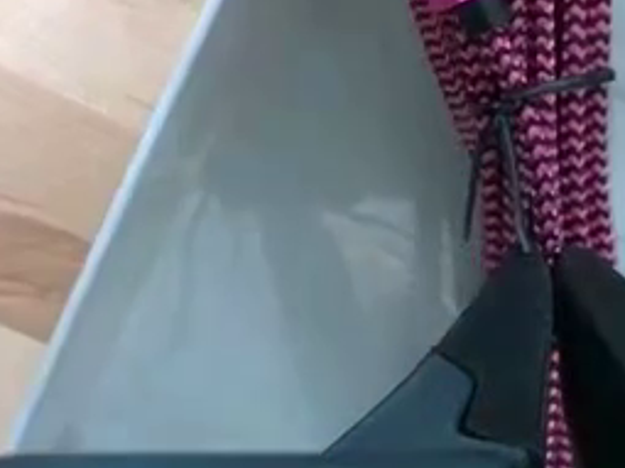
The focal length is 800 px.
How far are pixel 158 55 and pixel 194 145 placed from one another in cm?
1.8

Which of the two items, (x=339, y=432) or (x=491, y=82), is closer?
(x=491, y=82)

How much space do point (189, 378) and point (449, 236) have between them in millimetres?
59

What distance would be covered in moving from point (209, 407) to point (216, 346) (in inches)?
0.53

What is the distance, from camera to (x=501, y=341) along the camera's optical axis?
75mm

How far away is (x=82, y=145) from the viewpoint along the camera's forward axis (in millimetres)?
159

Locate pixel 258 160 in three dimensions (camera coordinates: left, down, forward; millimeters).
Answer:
(10, -14, 158)

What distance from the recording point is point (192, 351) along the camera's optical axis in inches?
6.72

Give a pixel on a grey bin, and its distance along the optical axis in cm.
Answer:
[226, 138], 15.7 cm

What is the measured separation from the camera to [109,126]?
0.157 m

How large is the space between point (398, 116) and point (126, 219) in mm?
55

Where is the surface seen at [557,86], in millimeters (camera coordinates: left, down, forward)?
(-34, -21, 107)

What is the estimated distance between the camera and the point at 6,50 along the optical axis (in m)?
0.153

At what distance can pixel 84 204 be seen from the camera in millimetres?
162

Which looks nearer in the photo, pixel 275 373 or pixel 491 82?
pixel 491 82

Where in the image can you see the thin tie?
(530, 106)

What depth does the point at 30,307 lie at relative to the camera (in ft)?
0.557

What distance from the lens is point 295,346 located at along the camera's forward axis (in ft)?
0.556

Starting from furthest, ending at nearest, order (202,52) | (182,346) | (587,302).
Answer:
(182,346) > (202,52) > (587,302)
